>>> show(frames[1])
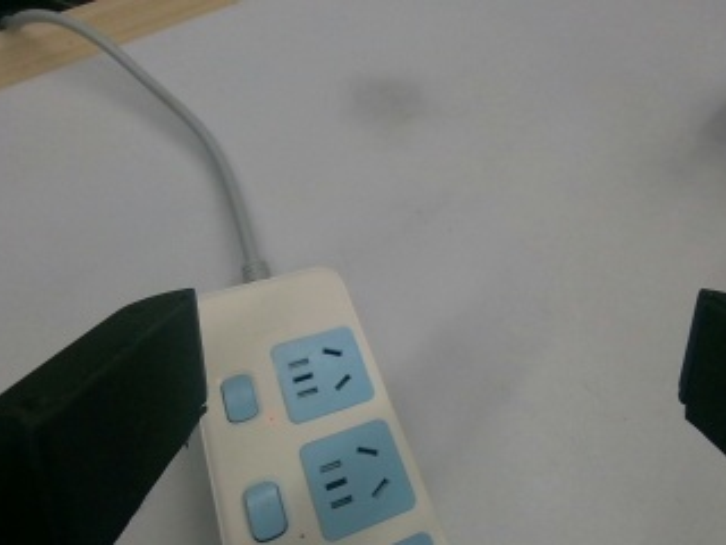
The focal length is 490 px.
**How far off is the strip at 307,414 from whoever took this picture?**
approximately 19.1 cm

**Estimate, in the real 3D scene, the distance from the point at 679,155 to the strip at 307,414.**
approximately 31.1 cm

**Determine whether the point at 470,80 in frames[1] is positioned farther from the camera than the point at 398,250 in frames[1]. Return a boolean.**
true

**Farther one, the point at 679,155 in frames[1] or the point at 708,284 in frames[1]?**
the point at 679,155 in frames[1]

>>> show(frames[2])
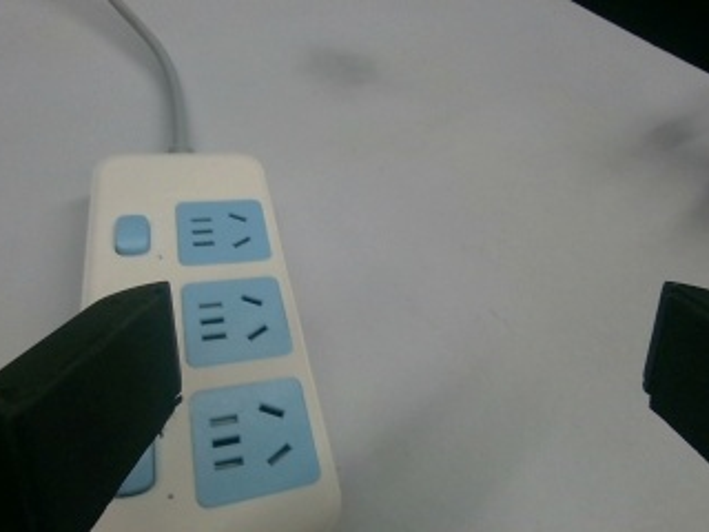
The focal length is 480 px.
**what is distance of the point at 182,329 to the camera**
approximately 16.4 cm

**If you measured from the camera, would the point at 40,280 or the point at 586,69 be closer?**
the point at 40,280

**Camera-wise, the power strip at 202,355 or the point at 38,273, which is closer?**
the power strip at 202,355

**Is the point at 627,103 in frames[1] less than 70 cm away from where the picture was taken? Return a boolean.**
true

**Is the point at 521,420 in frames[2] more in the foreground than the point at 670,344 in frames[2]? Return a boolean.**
false

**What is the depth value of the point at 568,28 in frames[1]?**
approximately 40.4 cm

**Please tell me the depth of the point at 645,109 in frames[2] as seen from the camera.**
approximately 40.7 cm

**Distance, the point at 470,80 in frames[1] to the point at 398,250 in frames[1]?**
approximately 16.6 cm

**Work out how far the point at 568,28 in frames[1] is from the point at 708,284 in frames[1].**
approximately 25.3 cm

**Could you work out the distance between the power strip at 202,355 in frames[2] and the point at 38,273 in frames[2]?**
approximately 9.3 cm

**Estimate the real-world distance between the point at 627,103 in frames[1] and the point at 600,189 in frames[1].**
approximately 10.0 cm

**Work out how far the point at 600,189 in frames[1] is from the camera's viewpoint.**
approximately 30.6 cm

